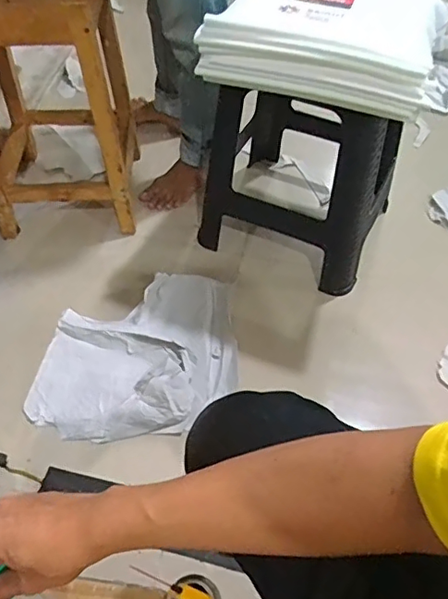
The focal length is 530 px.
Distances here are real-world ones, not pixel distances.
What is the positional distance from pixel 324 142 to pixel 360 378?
1.803 feet

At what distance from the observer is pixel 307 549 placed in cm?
38.5

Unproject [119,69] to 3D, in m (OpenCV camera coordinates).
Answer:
(-0.226, -0.496, 1.140)

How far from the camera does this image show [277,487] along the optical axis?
39.3cm

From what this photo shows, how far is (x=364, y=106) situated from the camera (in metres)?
0.774

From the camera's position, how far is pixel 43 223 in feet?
3.994

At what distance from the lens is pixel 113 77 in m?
1.153

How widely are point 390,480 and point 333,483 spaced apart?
1.53 inches

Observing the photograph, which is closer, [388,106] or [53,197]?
[388,106]

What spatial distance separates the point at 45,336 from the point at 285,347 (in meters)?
0.467

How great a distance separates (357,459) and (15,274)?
92.8 cm

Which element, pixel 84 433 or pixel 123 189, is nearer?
pixel 84 433

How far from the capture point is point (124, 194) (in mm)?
1111

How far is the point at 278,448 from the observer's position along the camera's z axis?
1.360 feet

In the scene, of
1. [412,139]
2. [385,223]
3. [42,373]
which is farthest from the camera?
[412,139]

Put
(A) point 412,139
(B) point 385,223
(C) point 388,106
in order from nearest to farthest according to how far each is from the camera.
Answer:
(C) point 388,106, (B) point 385,223, (A) point 412,139

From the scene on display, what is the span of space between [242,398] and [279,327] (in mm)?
535

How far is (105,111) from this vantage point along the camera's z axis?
96.6 cm

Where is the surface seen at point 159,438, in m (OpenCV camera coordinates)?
(-0.112, 0.241, 0.919)

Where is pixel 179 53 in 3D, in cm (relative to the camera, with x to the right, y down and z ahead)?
(-8.4, -46.7, 100.3)

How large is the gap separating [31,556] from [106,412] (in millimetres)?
523

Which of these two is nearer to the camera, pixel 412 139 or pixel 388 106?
pixel 388 106

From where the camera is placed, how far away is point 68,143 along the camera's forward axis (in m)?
1.333
